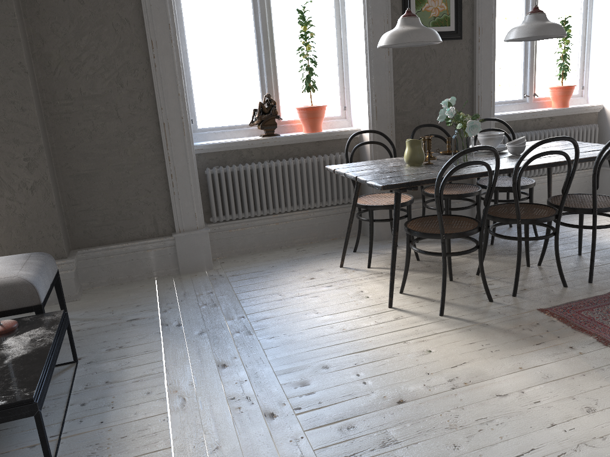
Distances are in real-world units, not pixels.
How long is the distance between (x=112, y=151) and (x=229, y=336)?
1.62 meters

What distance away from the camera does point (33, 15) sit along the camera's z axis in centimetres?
324

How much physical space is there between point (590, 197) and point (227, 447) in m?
2.73

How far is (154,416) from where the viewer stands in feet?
7.11

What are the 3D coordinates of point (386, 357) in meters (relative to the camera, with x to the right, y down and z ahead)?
(0.28, 0.61, 2.50)

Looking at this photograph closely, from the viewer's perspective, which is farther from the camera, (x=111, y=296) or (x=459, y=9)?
(x=459, y=9)

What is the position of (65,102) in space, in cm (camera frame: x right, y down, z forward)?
(-169, -82, 340)

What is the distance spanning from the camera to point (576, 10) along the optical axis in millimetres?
9148

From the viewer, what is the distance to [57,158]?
11.4 feet

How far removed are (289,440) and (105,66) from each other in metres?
2.70

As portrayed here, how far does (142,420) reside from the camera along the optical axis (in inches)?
84.2

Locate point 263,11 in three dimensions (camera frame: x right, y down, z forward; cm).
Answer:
(-49, -166, 403)

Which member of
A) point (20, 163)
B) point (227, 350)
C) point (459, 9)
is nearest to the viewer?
point (227, 350)

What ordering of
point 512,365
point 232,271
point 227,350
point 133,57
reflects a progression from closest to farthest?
point 512,365
point 227,350
point 133,57
point 232,271

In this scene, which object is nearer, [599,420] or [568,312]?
[599,420]

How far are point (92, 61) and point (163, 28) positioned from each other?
0.51m

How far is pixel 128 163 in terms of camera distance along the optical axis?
3612 millimetres

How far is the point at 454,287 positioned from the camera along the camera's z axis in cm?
327

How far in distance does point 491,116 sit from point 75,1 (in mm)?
3201

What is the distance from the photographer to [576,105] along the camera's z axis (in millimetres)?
5177

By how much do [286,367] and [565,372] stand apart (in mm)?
1233

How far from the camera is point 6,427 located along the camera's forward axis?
2.16m

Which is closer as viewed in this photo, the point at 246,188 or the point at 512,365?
the point at 512,365
